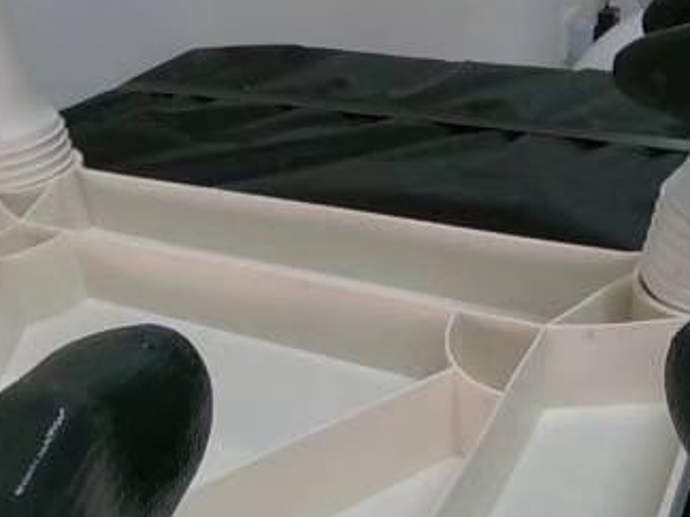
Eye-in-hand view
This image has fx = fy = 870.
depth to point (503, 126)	19.9 in
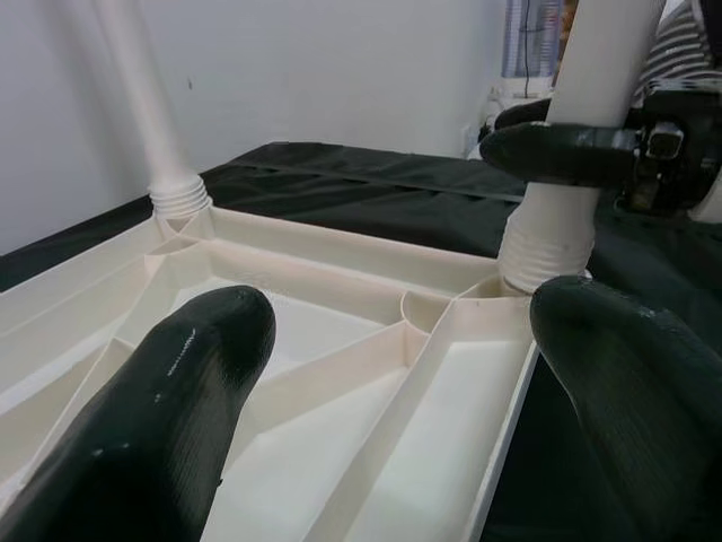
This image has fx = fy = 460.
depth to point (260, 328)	3.5 in
